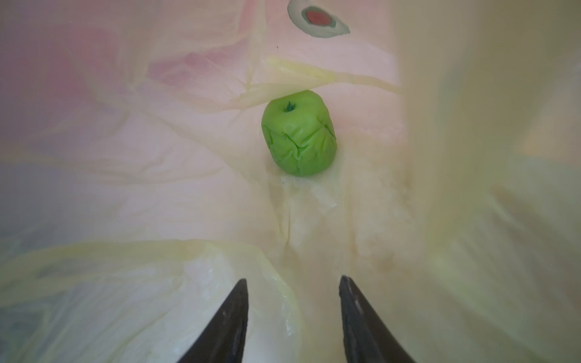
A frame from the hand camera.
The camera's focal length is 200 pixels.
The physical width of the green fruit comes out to 6.6 centimeters.
